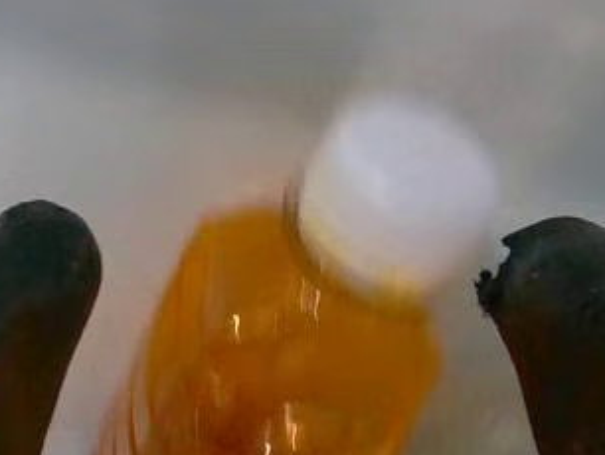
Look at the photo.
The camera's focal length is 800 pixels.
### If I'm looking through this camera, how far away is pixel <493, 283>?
It's 10.5 cm away.

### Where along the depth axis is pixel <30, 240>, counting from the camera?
Depth: 8.7 cm.

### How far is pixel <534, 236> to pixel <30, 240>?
Somewhere around 6.0 cm.

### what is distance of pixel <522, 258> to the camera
About 10.0 cm from the camera.

